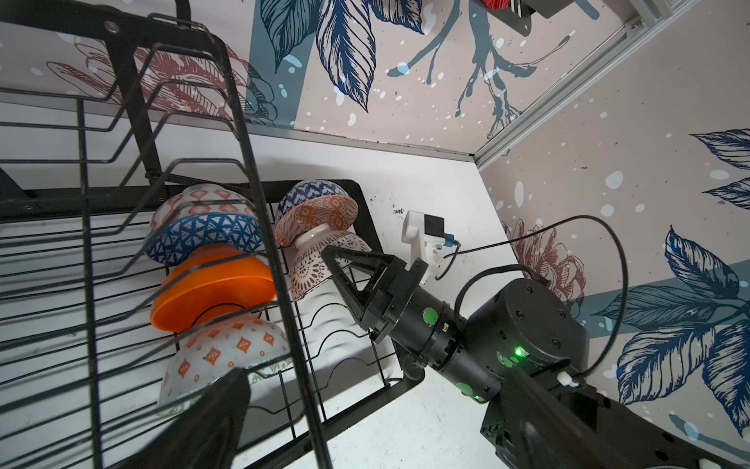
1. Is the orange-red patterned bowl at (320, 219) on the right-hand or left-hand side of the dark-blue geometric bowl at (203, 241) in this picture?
right
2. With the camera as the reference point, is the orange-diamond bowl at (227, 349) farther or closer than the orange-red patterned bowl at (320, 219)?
closer
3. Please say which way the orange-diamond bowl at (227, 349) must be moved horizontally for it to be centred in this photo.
right
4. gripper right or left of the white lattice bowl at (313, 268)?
right
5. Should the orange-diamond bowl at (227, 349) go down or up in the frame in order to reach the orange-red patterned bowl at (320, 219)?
up
